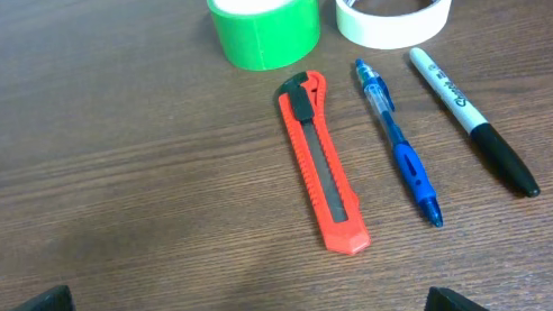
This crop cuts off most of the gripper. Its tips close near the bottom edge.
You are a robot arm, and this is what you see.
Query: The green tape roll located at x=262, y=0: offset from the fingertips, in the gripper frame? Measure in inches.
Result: Right 0.3 inches; up 3.0 inches; forward 11.9 inches
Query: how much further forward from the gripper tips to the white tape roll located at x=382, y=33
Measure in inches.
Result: ~9.1 inches
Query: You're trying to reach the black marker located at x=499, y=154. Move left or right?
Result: Right
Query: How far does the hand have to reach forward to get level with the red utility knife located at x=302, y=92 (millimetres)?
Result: ~195 millimetres
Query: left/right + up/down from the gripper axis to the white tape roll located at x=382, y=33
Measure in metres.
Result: Right 0.099 metres; up 0.052 metres
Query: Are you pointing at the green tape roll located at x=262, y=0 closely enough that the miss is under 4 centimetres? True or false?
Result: False
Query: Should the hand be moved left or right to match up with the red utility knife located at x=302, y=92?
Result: Right
